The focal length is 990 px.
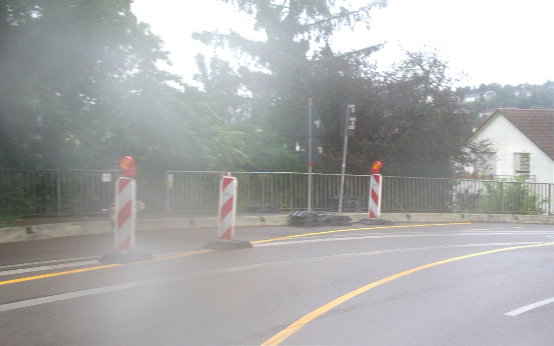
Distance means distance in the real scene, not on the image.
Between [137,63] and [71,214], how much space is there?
5.41m

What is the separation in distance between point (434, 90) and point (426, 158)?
1951 mm

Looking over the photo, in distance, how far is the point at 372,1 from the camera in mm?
36996

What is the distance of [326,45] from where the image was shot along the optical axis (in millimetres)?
35572

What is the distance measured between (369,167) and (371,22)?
28.2 ft

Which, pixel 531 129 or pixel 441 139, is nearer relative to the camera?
pixel 441 139

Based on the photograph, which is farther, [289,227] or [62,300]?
[289,227]

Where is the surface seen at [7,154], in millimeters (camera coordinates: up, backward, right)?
(299, -19304, -5224)

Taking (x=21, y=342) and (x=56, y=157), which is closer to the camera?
(x=21, y=342)

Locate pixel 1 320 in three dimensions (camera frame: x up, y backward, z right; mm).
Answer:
(-1380, -9093, -2515)

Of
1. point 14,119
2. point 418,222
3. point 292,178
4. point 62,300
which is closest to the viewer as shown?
point 62,300

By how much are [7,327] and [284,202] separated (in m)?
19.7

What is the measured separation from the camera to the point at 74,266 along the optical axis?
1358 cm

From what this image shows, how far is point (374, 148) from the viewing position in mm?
27105

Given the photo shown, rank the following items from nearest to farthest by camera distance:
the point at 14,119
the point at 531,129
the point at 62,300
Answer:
1. the point at 62,300
2. the point at 14,119
3. the point at 531,129

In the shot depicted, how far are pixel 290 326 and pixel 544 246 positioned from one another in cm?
1124

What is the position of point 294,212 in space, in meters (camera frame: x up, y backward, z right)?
(-1.09, -25.12, 0.49)

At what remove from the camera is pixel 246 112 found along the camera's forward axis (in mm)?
35939

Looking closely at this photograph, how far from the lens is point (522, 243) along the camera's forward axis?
20.0 metres

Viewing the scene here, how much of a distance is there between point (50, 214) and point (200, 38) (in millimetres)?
17538

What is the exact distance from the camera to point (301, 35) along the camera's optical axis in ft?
116

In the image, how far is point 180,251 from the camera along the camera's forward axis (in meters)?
15.6

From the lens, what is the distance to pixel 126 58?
19631 mm
